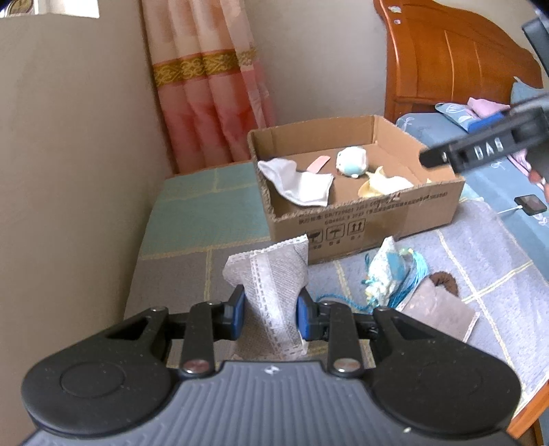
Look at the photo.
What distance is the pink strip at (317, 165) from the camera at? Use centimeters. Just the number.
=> 41.6
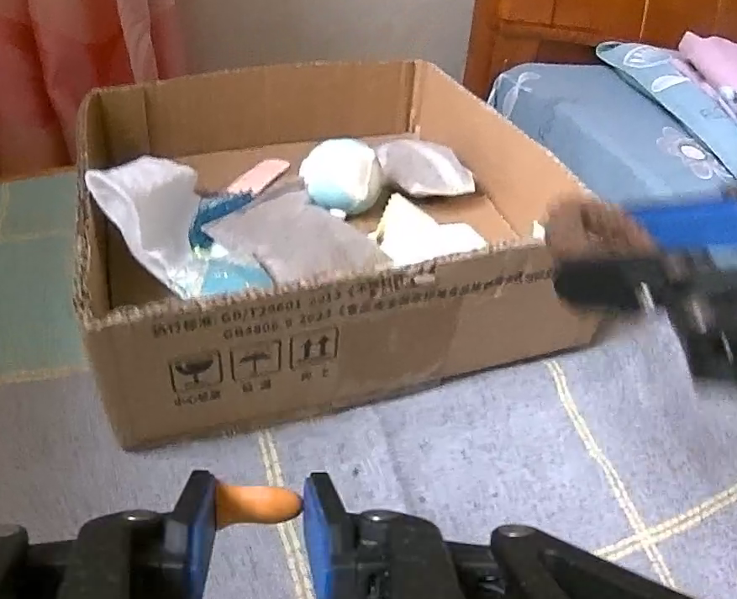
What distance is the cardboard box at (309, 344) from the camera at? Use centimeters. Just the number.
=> 25.2
